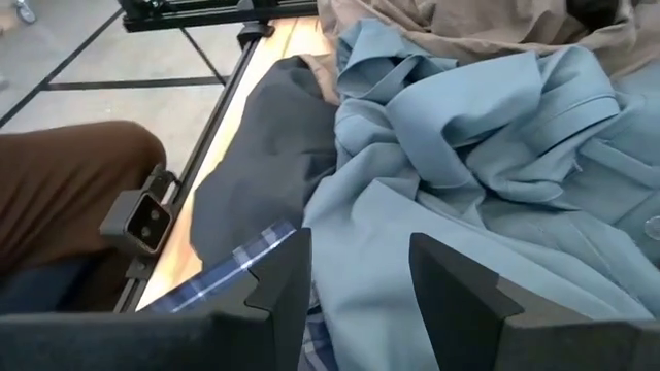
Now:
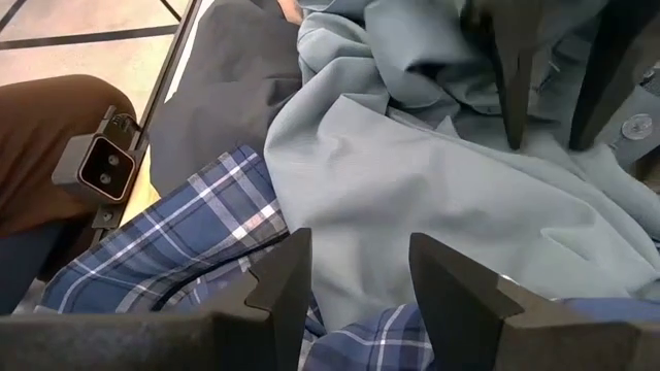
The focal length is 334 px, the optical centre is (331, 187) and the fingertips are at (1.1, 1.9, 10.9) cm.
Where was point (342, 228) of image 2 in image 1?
[373, 311]
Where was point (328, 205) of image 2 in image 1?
[360, 288]
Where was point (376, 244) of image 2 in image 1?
[405, 330]
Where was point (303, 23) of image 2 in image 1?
[340, 107]
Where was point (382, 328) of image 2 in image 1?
out of view
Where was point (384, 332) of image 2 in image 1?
out of view
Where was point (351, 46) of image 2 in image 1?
[384, 133]
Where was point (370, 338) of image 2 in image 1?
out of view
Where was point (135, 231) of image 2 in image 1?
[180, 296]
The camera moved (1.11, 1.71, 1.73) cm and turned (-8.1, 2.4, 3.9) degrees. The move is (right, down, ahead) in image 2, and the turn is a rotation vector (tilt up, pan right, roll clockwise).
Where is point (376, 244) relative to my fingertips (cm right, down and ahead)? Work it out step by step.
In image 1: (405, 330)
Lens distortion: small
Corrected for the turn = (405, 330) rotated by (8.1, -2.4, -3.9) degrees = (395, 272)
Parallax in y = 272 - 244 = 28 px
Pixels from centre = 272 - 187 = 85 px
Depth = (focal length * move down - pixels from centre * move ahead) / parallax = (334 * 1.71 - 85 * 1.73) / 28 = (571.14 - 147.05) / 28 = 424.09 / 28 = 15.1 cm
Right of the camera = (x - centre x) * depth / focal length = (376 - 331) * 15.1 / 334 = 2.0 cm
Down from the camera = (y - centre y) * depth / focal length = (244 - 187) * 15.1 / 334 = 2.6 cm
From the fingertips = (right, down, depth) - fingertips = (2.0, 2.6, 15.1) - (1.1, 1.9, 10.9) = (0.9, 0.7, 4.2) cm
Between the fingers? no
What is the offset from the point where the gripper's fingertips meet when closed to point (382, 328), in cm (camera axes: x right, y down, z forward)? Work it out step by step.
In image 1: out of view, so can't triangulate
Depth by eye ≈ 10.5 cm
Right of the camera = (x - centre x) * depth / focal length = (382 - 331) * 10.5 / 334 = 1.6 cm
Down from the camera = (y - centre y) * depth / focal length = (328 - 187) * 10.5 / 334 = 4.4 cm
From the fingertips = (right, down, depth) - fingertips = (1.6, 4.4, 10.5) - (1.1, 1.9, 10.9) = (0.5, 2.5, -0.4) cm
Between the fingers? no
